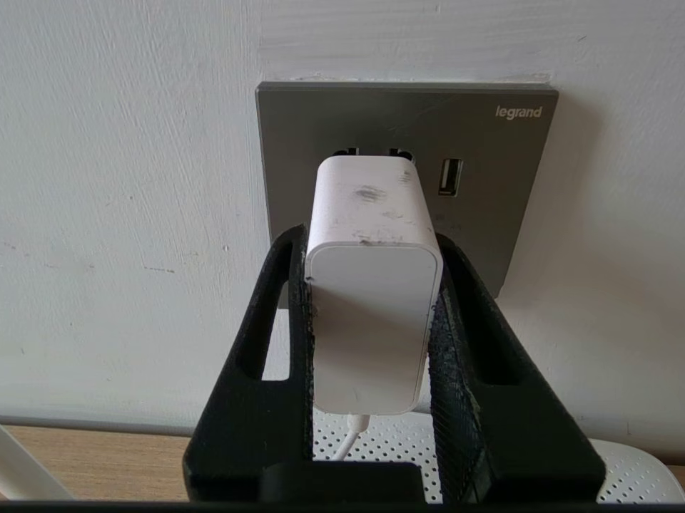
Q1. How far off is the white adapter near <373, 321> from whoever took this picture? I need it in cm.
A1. Estimated at 11.1 cm.

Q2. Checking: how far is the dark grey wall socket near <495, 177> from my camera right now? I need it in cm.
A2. Its depth is about 14.3 cm.

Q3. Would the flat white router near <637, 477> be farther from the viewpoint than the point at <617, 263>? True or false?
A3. true

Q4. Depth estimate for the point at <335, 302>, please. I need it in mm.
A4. It's 107 mm away.

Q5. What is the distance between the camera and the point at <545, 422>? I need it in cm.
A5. I'd estimate 7.2 cm.

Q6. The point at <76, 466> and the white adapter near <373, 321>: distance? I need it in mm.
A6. The distance is about 204 mm.

